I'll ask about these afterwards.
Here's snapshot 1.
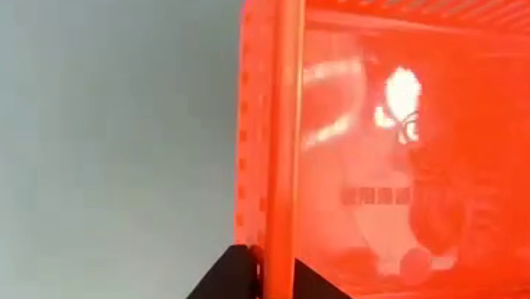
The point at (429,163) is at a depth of 18.8 centimetres.
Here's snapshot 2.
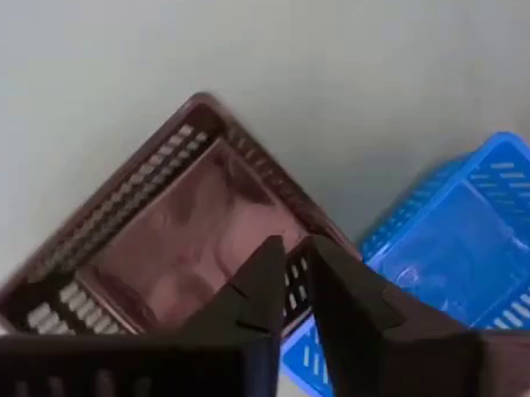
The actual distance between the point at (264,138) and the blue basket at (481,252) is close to 15.0 centimetres.
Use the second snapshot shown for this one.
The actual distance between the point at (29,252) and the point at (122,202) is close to 9.1 centimetres.
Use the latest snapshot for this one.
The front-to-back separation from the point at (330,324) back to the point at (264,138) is 14.5 centimetres.
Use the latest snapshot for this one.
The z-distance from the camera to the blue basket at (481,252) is 23.1 centimetres.
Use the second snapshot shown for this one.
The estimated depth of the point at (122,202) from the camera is 20.8 centimetres.
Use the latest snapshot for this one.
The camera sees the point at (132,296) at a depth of 24.4 centimetres.
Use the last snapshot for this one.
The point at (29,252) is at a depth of 24.8 centimetres.
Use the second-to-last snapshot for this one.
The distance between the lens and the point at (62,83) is 18.4 centimetres.
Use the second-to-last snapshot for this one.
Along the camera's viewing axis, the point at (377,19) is 17.8 centimetres out.
